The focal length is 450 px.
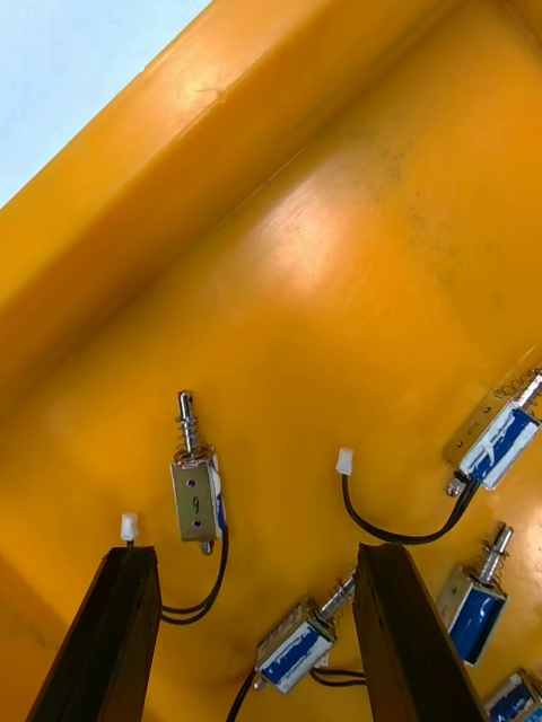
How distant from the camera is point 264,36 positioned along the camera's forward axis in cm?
8.5

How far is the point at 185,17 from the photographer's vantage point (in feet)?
0.486

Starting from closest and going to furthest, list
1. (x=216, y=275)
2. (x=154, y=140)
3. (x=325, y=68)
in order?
(x=154, y=140) → (x=325, y=68) → (x=216, y=275)

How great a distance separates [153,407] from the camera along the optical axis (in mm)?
164

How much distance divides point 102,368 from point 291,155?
10.1 centimetres

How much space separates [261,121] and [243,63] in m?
0.023

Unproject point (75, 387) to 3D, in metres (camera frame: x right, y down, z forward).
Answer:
(-0.069, 0.014, 0.165)

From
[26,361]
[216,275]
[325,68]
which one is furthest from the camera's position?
[216,275]

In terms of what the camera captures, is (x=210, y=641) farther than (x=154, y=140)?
Yes

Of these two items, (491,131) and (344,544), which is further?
(344,544)

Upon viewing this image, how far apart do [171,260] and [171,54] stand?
73 millimetres

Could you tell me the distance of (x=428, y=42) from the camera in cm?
14.4

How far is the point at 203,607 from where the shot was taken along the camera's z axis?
172 mm

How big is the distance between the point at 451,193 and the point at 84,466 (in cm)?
16.6

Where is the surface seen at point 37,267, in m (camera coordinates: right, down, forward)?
(-0.047, -0.017, 0.094)

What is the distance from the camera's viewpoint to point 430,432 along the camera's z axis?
16.1 centimetres

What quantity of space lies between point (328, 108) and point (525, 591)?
0.187 m

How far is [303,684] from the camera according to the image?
0.177m

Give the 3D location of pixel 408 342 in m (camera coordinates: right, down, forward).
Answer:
(0.052, -0.003, 0.157)

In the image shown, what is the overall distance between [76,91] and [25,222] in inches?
3.54

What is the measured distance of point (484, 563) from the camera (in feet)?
0.521

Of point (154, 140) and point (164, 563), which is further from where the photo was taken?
point (164, 563)

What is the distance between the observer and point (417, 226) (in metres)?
0.152
